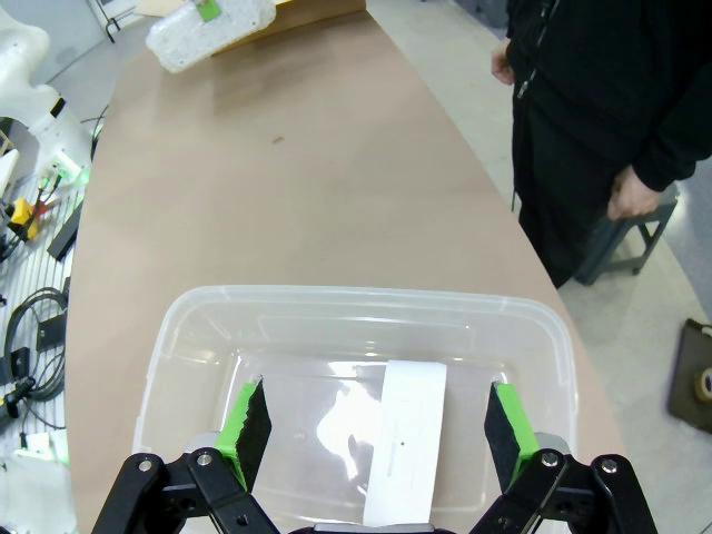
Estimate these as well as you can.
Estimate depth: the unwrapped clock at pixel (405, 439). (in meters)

The depth is 0.277 m.

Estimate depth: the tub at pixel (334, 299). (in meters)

The depth is 0.315 m.

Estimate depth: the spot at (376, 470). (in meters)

The depth is 0.269 m.

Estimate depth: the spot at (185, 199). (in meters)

The depth is 0.525 m.

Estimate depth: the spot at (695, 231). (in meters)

The depth is 1.306 m.

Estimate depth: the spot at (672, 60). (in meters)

The depth is 0.335 m.

